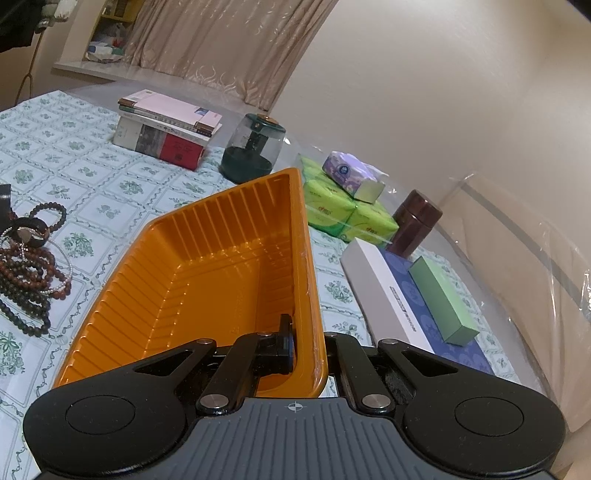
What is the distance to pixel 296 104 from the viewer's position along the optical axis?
1238mm

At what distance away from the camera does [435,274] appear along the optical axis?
484 mm

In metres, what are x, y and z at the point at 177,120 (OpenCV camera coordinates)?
(-0.243, -0.277, 0.483)

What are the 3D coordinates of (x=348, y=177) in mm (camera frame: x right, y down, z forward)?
(123, -181, 615)

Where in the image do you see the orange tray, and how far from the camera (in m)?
(207, 280), 0.264 m

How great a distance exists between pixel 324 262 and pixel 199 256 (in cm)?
25.4

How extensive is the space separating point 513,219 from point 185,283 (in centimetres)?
151.6

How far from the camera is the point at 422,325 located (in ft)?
1.31

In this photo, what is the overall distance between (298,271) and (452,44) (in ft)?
5.70

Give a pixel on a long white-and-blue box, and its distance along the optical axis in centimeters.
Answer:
(391, 302), 39.8 centimeters

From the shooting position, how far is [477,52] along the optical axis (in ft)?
3.38

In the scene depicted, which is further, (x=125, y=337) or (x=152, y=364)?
(x=125, y=337)

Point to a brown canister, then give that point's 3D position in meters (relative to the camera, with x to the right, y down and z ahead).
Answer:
(415, 225), at (0.314, -0.078, 0.672)

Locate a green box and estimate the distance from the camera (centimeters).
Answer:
(443, 302), 43.4 centimeters

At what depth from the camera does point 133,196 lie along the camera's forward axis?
0.38 metres

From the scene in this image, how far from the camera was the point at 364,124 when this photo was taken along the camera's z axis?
131.3 centimetres

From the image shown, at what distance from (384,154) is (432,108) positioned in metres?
0.42

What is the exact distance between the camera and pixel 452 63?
3.590 ft

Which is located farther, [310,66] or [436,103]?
[436,103]

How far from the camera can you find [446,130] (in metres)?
1.33
